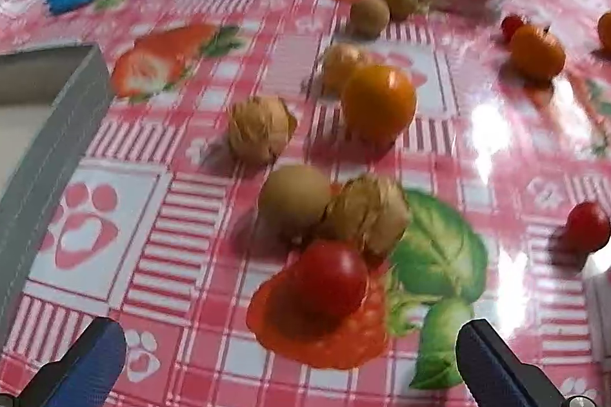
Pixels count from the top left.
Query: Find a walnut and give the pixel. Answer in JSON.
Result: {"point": [369, 214]}
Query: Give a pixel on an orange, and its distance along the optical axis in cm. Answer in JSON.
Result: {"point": [379, 102], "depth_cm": 15.6}
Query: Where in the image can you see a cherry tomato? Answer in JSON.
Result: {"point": [331, 282]}
